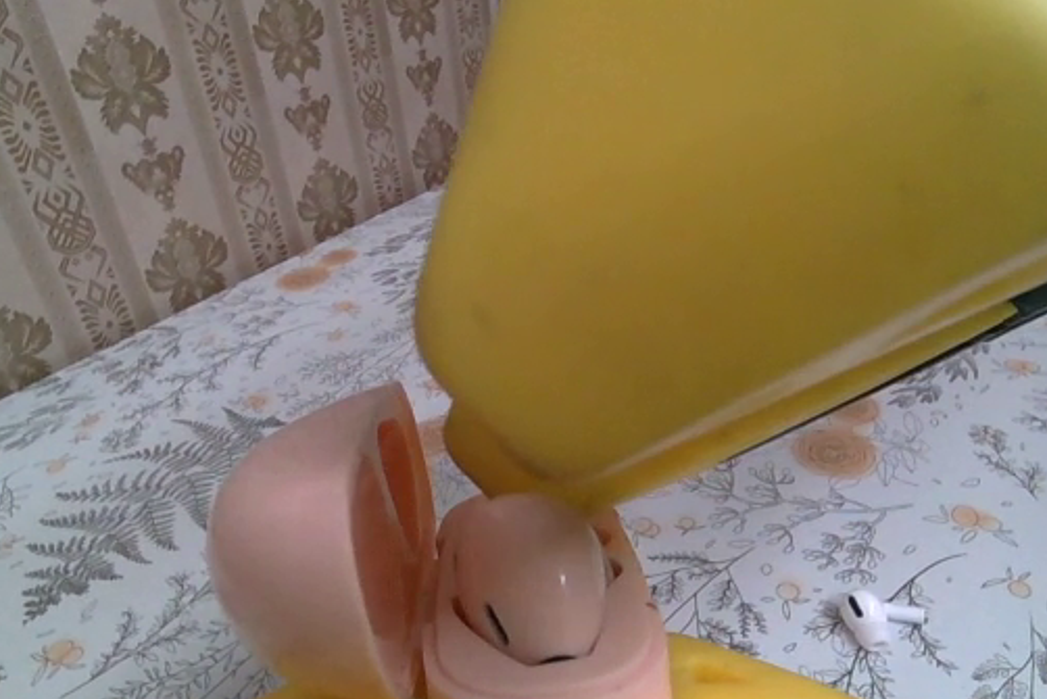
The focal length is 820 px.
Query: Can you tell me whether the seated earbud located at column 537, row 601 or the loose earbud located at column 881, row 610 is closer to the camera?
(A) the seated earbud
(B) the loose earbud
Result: A
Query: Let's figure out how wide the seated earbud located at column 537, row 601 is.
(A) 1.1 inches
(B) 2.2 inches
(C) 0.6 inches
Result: C
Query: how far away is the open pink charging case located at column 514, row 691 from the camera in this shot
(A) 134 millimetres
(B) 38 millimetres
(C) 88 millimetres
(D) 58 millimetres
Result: D
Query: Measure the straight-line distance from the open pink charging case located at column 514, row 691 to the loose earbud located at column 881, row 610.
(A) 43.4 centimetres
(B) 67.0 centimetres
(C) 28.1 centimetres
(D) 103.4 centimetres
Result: C
